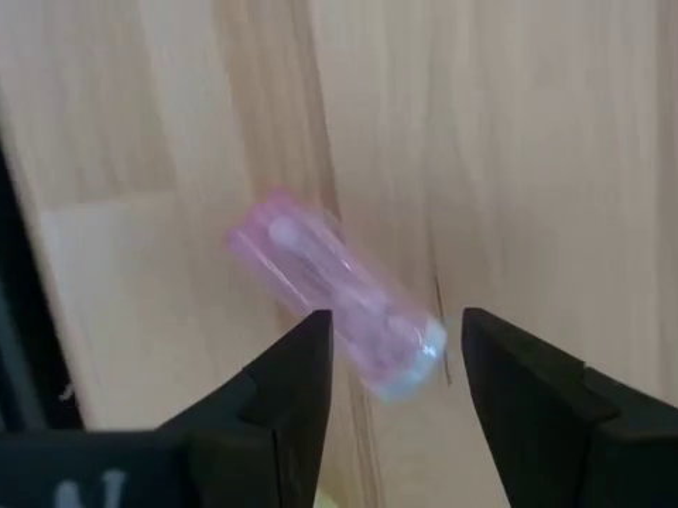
distance camera to the pale pink bottle at (328, 288) (m):
0.130
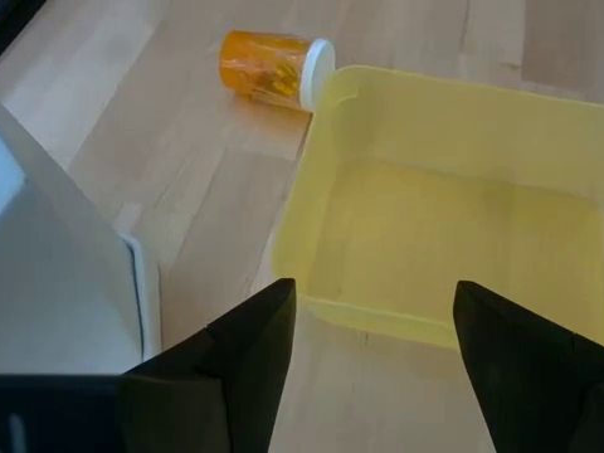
distance camera to the yellow bin at (501, 215) (m):
0.240
